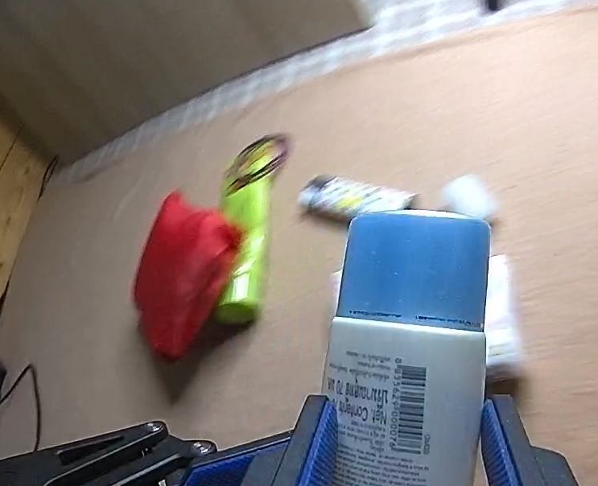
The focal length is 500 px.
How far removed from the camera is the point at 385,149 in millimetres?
322

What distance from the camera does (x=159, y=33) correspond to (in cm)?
48.3

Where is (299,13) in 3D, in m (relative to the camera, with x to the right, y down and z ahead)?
(-0.007, -0.208, 0.420)

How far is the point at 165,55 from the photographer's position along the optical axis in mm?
506

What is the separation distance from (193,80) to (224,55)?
5.7cm

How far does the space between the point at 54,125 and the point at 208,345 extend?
512mm

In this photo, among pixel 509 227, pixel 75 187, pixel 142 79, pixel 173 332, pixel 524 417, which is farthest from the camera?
pixel 75 187

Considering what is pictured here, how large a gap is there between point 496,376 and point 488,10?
28.3cm

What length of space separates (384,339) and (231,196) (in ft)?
0.917

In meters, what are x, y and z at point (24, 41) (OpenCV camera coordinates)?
(-0.368, -0.260, 0.539)

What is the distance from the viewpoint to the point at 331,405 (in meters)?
0.117

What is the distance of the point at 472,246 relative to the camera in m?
0.117

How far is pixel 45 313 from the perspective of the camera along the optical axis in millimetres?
547

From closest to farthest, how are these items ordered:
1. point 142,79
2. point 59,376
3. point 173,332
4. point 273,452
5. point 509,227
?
point 273,452 < point 509,227 < point 173,332 < point 59,376 < point 142,79

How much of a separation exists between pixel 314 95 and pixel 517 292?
0.817ft

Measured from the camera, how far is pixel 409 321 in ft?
0.378

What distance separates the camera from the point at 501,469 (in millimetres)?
84

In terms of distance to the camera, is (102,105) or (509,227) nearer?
(509,227)

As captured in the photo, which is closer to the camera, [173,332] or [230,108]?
[173,332]

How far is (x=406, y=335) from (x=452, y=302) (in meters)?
0.014

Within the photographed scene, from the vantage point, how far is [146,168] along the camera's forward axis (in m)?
0.528

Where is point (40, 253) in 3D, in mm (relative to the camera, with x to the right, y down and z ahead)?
(-369, 8, 638)
